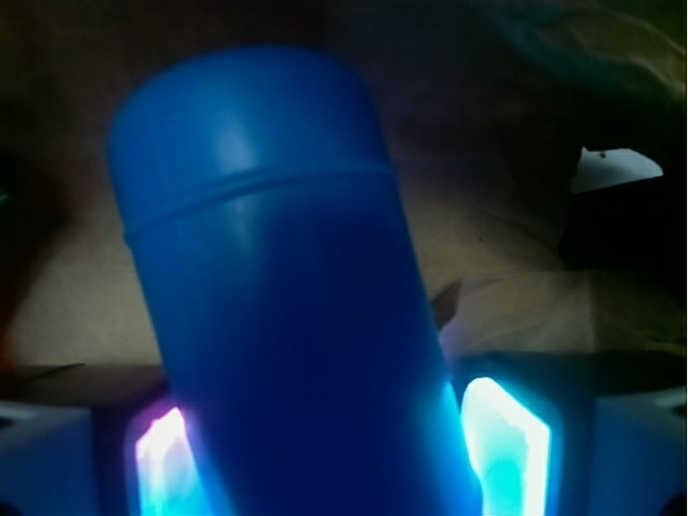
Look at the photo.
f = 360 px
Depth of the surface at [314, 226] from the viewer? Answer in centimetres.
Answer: 5.4 centimetres from the camera.
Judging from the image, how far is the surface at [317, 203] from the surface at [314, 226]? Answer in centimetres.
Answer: Approximately 0.3 centimetres.
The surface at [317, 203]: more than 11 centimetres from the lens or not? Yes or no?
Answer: No.
